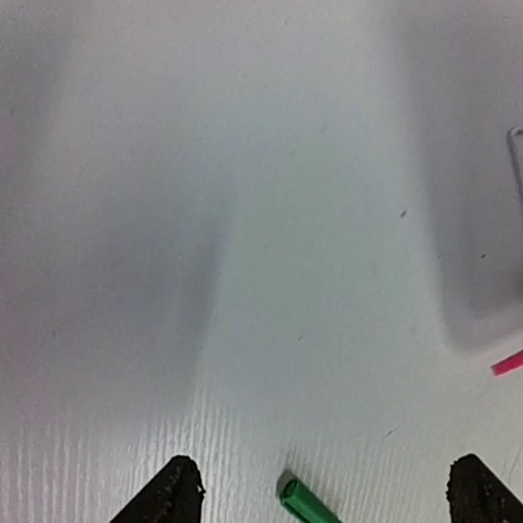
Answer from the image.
**Question:** Project the fingertip-to-green marker cap vector onto the approach axis: how long is it?
**Answer:** About 5.9cm.

**Question:** Vertical offset of the green marker cap w.r.t. gripper axis, end-effector frame.
**Answer:** Looks like 10.4cm down.

**Question:** Is the green marker cap left or right of the robot hand?
**Answer:** Left, judging by the image.

